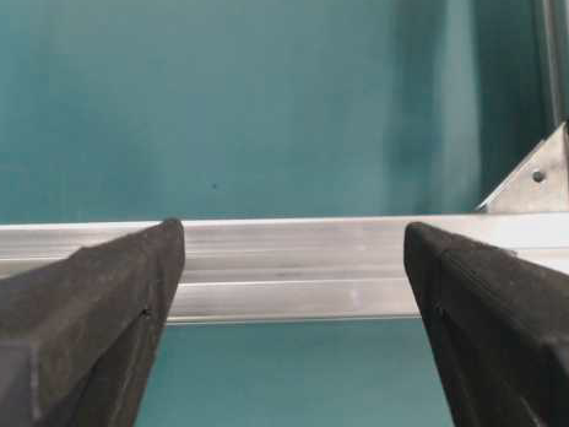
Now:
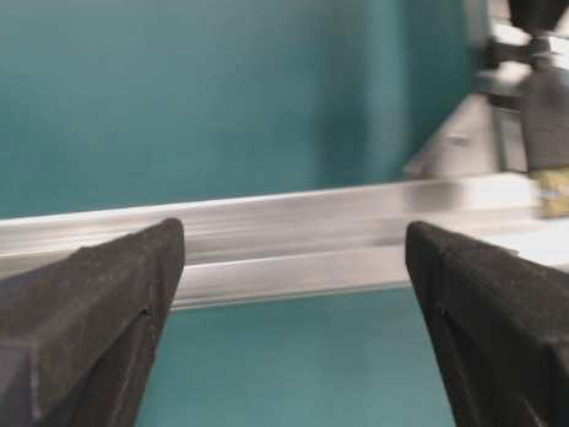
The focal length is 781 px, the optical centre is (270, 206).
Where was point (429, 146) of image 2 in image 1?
[509, 180]
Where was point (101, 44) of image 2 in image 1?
[187, 57]
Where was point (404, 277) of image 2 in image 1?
hidden
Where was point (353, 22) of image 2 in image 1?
[436, 52]
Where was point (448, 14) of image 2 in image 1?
[529, 50]
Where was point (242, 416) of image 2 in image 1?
out of view
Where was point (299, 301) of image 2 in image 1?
[368, 323]
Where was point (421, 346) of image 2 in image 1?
hidden
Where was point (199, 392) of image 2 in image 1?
[264, 405]
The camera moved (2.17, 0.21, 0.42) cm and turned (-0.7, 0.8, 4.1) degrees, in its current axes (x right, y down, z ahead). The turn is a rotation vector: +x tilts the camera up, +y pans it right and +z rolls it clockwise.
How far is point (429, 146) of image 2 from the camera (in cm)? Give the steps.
Match in image 1: (509, 180)
Lens distortion: small
Without the rotation = (509, 180) rotated by (0.7, -0.8, -4.1) degrees = (494, 154)
Shift in x = 494 - 429 = 65 px
Pixels from centre = 494 - 270 = 224 px
Depth = (focal length * move right - pixels from centre * move ahead) / shift = (781 * 2.17 - 224 * 0.42) / 65 = (1694.77 - 94.08) / 65 = 1600.69 / 65 = 24.6 cm
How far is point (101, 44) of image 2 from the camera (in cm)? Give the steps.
Match in image 1: (187, 57)
Lens distortion: small
Without the rotation = (187, 57) rotated by (0.7, -0.8, -4.1) degrees = (165, 54)
Shift in x = 165 - 101 = 64 px
Pixels from centre = 165 - 270 = -105 px
Depth = (focal length * move right - pixels from centre * move ahead) / shift = (781 * 2.17 - (-105) * 0.42) / 64 = (1694.77 - (-44.1)) / 64 = 1738.87 / 64 = 27.2 cm
